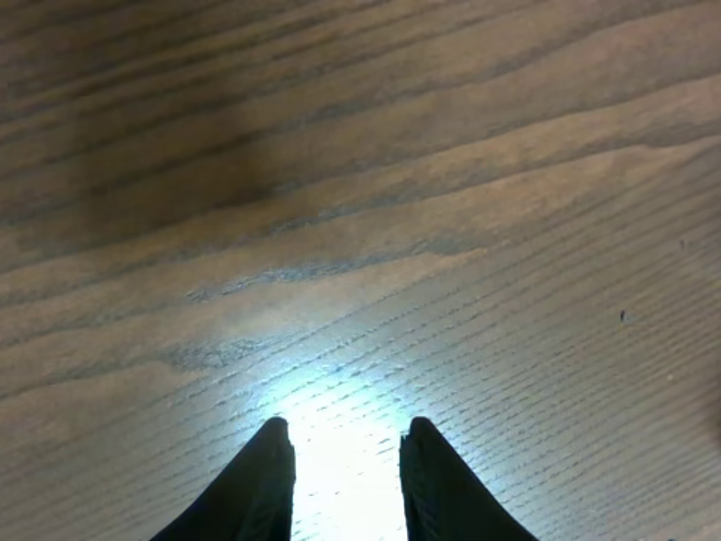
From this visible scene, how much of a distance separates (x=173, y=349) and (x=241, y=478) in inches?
3.58

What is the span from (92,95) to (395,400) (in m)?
0.132

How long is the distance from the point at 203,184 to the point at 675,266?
17.0 cm

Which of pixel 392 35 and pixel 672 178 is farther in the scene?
pixel 672 178

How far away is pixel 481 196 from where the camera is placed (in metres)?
0.163

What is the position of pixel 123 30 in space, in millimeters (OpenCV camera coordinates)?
(-66, -67, 133)

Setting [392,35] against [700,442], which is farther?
[700,442]

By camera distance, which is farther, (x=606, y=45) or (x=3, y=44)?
(x=606, y=45)

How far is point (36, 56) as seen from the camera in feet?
0.424

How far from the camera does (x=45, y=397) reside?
143mm

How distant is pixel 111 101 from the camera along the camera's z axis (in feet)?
0.443

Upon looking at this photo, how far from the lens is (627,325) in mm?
183

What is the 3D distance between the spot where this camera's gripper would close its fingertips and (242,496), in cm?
3.4

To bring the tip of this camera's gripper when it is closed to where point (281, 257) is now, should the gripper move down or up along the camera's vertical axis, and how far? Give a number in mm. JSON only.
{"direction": "up", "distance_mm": 38}

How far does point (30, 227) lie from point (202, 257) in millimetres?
48

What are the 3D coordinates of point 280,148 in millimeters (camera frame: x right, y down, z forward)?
(-24, -37, 147)

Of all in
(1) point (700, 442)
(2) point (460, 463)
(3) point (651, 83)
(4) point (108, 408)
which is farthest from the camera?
(1) point (700, 442)

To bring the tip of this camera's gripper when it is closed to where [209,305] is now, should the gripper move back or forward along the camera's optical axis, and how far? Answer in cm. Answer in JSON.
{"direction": "forward", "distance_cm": 5.4}

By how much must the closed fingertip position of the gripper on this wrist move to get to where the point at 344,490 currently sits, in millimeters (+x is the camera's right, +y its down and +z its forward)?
(-2, 43, 74)

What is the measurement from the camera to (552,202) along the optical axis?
0.555 feet

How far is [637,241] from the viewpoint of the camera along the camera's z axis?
0.179 m

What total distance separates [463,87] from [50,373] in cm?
15.5

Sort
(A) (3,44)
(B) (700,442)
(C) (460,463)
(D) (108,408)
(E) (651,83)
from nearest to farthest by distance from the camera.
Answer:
(C) (460,463)
(A) (3,44)
(D) (108,408)
(E) (651,83)
(B) (700,442)

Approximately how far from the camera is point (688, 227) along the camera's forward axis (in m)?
0.183

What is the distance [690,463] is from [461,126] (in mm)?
166

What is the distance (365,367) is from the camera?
16.4cm

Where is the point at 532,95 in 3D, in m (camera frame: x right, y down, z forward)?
(0.056, -0.058, 0.162)
